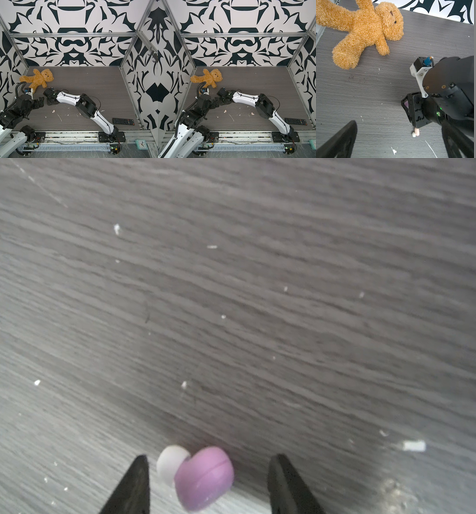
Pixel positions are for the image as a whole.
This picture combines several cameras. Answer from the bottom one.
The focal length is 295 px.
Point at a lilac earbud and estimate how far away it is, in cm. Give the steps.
Pixel: (203, 480)
Opposite edges: (173, 488), (222, 449)
Size in the image = √((222 − 173)² + (488 − 449)²) = 63 px
Physical size ≈ 2.0 cm
Depth = focal length × physical size ÷ size in the image = 295 × 2.0 ÷ 63 = 9.4 cm
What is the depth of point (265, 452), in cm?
10.0
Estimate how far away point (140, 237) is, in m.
0.106
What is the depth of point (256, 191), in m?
0.092
